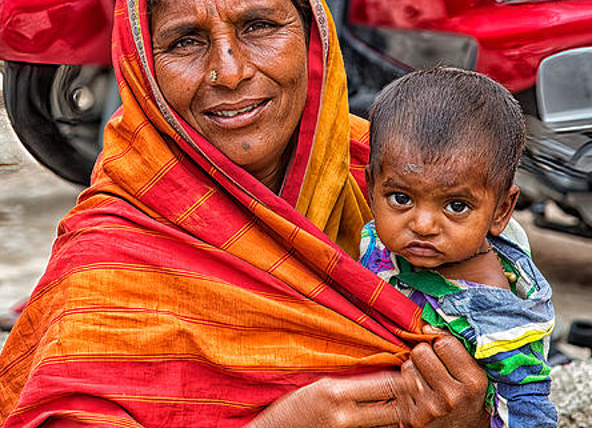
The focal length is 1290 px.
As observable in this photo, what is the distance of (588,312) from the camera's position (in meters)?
4.27

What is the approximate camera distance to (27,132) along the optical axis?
4.72m

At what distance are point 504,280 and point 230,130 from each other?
1.37 ft

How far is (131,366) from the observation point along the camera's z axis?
1524mm

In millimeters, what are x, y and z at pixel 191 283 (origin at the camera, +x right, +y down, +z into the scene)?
(-127, 84, 1577)

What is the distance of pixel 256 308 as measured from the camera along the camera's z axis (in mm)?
1583

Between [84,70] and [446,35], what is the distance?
4.67ft

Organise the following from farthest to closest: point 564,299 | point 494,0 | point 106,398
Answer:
point 564,299 → point 494,0 → point 106,398

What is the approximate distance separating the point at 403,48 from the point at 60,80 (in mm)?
1349

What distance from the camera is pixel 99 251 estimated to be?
158cm

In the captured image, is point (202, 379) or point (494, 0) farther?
point (494, 0)

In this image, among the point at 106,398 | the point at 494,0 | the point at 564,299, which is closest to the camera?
the point at 106,398

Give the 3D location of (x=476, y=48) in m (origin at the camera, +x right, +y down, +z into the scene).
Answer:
(0.53, -0.49, 3.78)

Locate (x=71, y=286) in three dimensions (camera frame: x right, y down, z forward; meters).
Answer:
(-0.27, 0.09, 1.56)

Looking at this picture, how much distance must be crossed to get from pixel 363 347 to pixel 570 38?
7.34ft

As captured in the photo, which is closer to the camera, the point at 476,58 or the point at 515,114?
the point at 515,114

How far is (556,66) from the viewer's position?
3658 mm

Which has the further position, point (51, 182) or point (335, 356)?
point (51, 182)

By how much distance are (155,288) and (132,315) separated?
4 cm

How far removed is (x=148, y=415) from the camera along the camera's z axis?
1534mm

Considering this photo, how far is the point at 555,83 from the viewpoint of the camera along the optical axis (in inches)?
145

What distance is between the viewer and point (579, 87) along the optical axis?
3629mm

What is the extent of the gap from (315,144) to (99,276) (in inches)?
14.3
